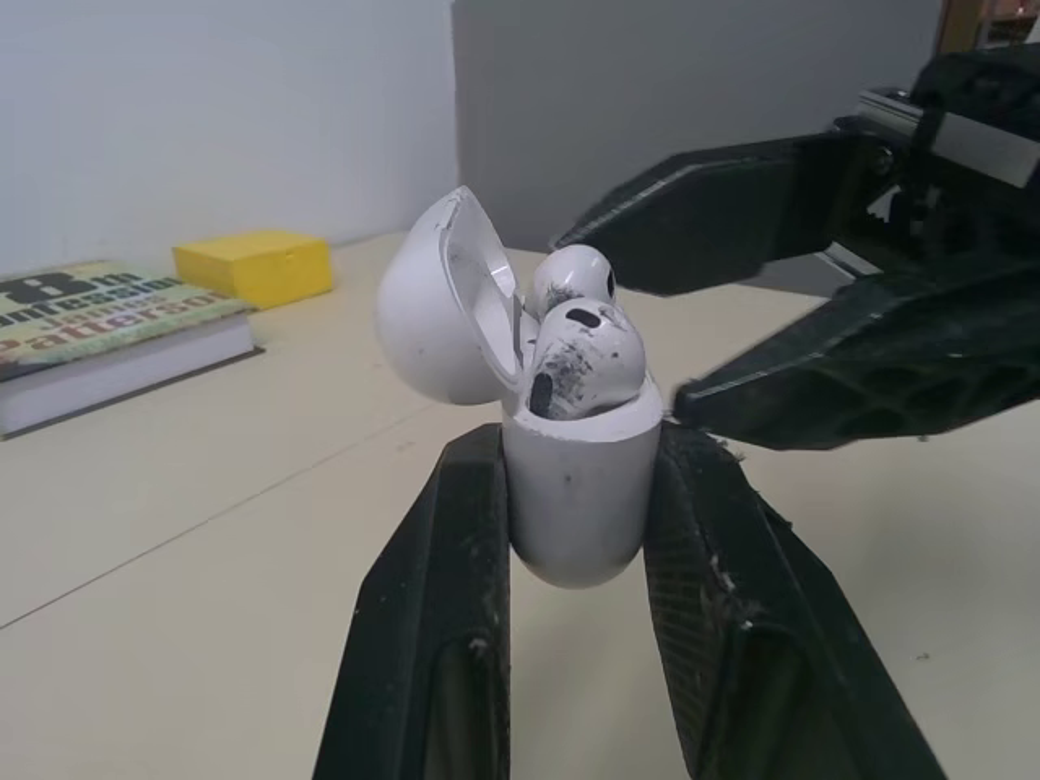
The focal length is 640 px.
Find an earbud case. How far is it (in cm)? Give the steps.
Location: (457, 332)
Edge pixels: (420, 222), (640, 548)
Span in the image = √((640 − 420)² + (548 − 222)²) = 393 px
True span ≈ 5.1 cm
Depth = focal length × true span / span in the image = 640 × 5.1 / 393 = 8.3 cm
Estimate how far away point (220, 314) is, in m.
0.442
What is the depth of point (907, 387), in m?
0.091
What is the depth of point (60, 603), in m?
0.231
